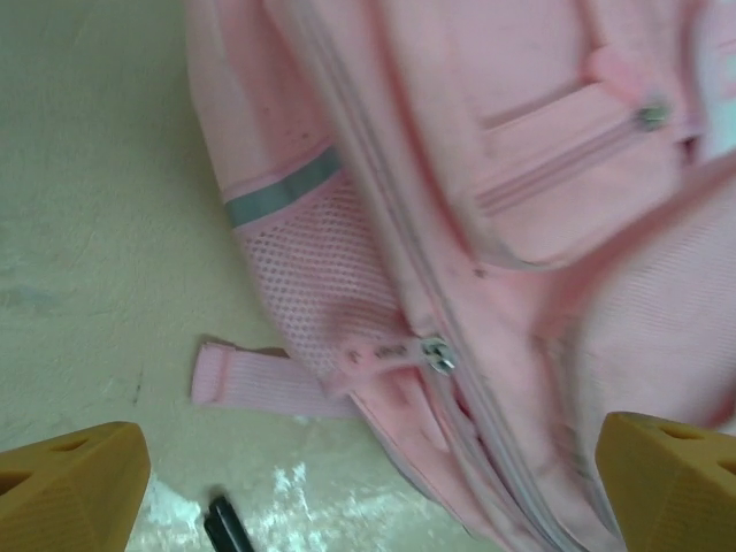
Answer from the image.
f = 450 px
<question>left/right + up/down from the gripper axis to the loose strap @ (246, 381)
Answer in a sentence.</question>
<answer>In the tool frame, pointing the fingers straight at the loose strap @ (246, 381) calls for a shift of 5.4 cm left and 6.1 cm down.</answer>
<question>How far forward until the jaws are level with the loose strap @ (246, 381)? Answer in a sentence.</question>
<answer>Only counting the approach direction, the loose strap @ (246, 381) is forward of the fingertip plane by 9.1 cm.</answer>
